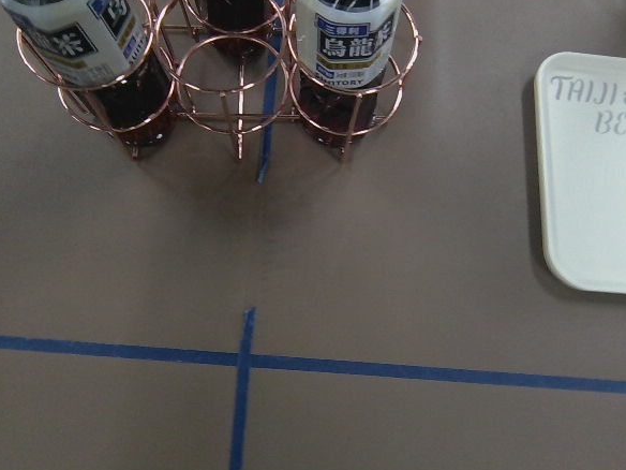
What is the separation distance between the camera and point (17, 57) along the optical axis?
0.450m

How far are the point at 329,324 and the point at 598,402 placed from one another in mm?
220

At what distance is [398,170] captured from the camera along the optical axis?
17.01 inches

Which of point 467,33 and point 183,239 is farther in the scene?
point 467,33

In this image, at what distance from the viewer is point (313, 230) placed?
0.416 m

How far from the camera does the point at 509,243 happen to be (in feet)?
1.370

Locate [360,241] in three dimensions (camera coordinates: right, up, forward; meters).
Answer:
(0.040, -0.006, 0.415)

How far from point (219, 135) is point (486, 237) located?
244 millimetres

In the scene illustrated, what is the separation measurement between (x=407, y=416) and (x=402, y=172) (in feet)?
0.658

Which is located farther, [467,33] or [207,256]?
[467,33]

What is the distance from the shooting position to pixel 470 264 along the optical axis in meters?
0.412

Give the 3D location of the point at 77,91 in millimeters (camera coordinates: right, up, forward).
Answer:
(-162, 98, 346)

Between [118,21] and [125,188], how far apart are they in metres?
0.160

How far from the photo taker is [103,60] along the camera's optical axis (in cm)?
30.1

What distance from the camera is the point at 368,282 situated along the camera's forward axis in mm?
406

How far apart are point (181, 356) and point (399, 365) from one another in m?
0.170

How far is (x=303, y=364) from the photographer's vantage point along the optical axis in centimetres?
38.8

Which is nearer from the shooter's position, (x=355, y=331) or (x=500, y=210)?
(x=355, y=331)

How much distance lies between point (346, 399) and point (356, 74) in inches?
9.35

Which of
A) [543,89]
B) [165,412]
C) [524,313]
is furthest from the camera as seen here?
[543,89]

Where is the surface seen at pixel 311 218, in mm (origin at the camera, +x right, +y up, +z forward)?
(-1, 14, 419)

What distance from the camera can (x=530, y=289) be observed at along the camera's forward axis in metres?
0.408

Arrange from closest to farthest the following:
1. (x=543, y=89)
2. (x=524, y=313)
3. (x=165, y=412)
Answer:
1. (x=165, y=412)
2. (x=524, y=313)
3. (x=543, y=89)
